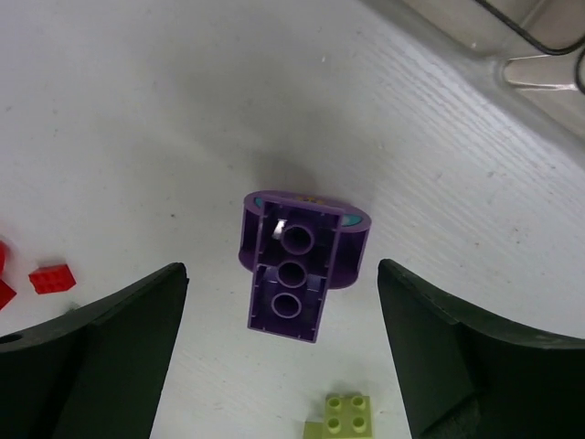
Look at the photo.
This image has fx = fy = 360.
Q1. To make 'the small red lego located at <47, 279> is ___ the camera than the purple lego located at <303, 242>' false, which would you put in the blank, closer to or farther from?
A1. closer to

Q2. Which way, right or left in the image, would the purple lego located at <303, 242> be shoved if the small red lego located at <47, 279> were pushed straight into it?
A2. right

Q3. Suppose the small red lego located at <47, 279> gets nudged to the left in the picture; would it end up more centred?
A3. no

